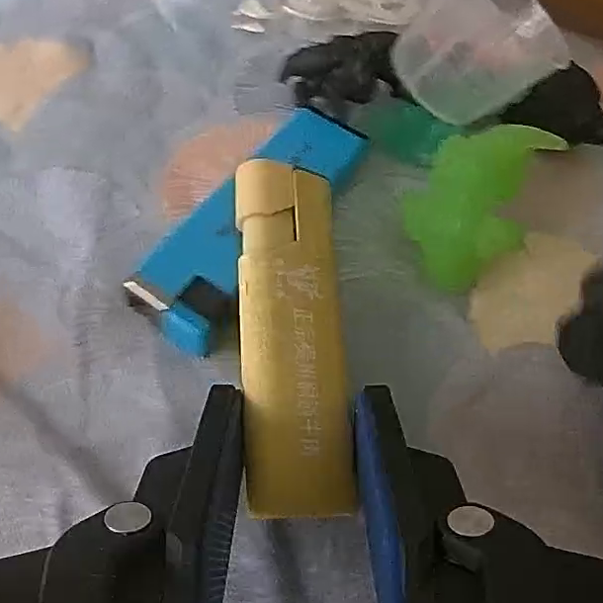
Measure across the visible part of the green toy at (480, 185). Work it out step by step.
Actual size ~ 4.6 cm
Opposite edges: (430, 282), (512, 126)
Size in the image = sqrt((512 - 430)**2 + (282 - 126)**2) = 176 px
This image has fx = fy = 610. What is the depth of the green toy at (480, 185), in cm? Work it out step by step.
Depth = focal length * actual size / size in the image = 610 * 4.6 / 176 = 15.9 cm
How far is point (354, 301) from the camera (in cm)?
15.0
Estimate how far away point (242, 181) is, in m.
0.137
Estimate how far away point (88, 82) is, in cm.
18.2
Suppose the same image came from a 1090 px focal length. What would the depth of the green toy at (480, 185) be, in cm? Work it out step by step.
Depth = focal length * actual size / size in the image = 1090 * 4.6 / 176 = 28.5 cm
